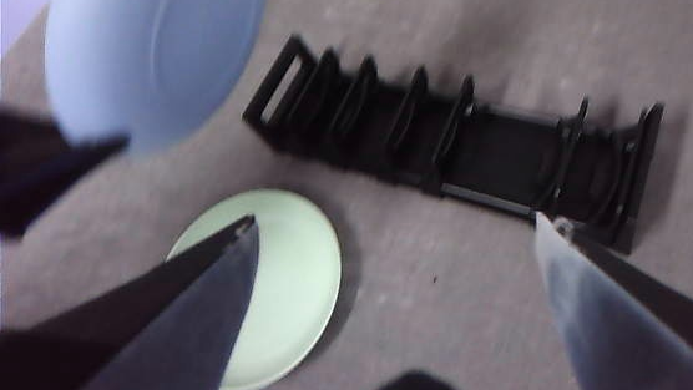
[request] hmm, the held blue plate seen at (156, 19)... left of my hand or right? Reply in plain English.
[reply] The answer is left.
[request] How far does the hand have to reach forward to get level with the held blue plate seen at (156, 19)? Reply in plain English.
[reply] Approx. 21.8 centimeters.
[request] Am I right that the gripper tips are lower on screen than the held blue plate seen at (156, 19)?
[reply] Yes.
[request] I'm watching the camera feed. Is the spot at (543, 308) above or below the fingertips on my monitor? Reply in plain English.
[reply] In the frame, the spot at (543, 308) is below the fingertips.
